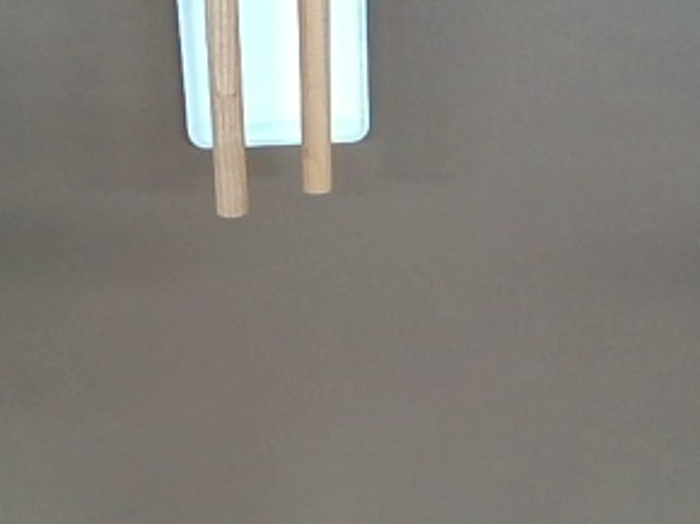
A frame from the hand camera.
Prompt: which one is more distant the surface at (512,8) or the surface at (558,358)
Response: surface at (558,358)

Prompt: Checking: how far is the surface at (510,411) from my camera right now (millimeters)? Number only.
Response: 628

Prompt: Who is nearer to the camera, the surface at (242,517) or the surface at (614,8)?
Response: surface at (614,8)

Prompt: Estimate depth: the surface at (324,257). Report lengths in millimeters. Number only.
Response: 581

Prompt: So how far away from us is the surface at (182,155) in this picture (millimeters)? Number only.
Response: 552

